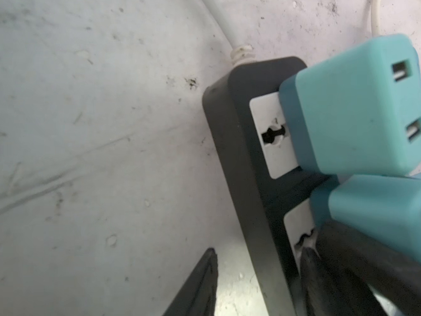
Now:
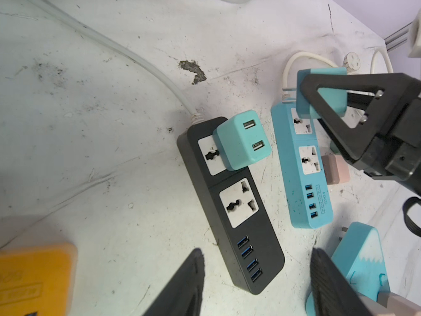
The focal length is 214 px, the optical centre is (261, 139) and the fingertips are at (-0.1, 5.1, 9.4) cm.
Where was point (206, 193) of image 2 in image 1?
[258, 215]
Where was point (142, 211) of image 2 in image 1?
[138, 250]
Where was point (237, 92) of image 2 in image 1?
[306, 23]
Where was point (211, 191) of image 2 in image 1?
[268, 212]
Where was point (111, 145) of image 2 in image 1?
[65, 108]
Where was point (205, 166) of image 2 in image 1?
[261, 156]
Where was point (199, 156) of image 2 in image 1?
[250, 134]
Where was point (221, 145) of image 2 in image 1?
[300, 115]
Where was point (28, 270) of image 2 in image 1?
out of view
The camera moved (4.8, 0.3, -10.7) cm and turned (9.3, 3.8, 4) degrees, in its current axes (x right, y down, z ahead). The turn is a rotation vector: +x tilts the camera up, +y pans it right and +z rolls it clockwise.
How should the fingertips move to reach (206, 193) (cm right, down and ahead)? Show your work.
Match in image 1: (258, 215)
Lens distortion: small
With the camera's turn undone = (258, 215) rotated by (-9.3, -3.8, -4) degrees = (250, 258)
Shift in y = 258 − 193 = 65 px
Pixels from centre = 258 − 139 = 119 px
Depth = (focal length × move down − pixels from centre × move ahead) / shift = (214 × 0.3 − 119 × (-10.7)) / 65 = (64.2 − (-1273.3)) / 65 = 1337.5 / 65 = 20.6 cm
Right of the camera ≈ -5.3 cm
Down from the camera ≈ 4.8 cm
From the fingertips = (right, down, depth) − fingertips = (-5.3, 4.8, 20.6) − (-0.1, 5.1, 9.4) = (-5.2, -0.3, 11.2) cm
Between the fingers? no
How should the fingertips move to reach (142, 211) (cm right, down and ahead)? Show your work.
Match in image 1: (138, 250)
Lens distortion: small
With the camera's turn undone = (138, 250) rotated by (-9.3, -3.8, -4) degrees = (113, 316)
Shift in y = 316 − 211 = 105 px
Pixels from centre = 316 − 139 = 177 px
Depth = (focal length × move down − pixels from centre × move ahead) / shift = (214 × 0.3 − 177 × (-10.7)) / 105 = (64.2 − (-1893.9)) / 105 = 1958.1 / 105 = 18.6 cm
Right of the camera ≈ -10.3 cm
Down from the camera ≈ 5.8 cm
From the fingertips = (right, down, depth) − fingertips = (-10.3, 5.8, 18.6) − (-0.1, 5.1, 9.4) = (-10.2, 0.7, 9.2) cm
Between the fingers? no
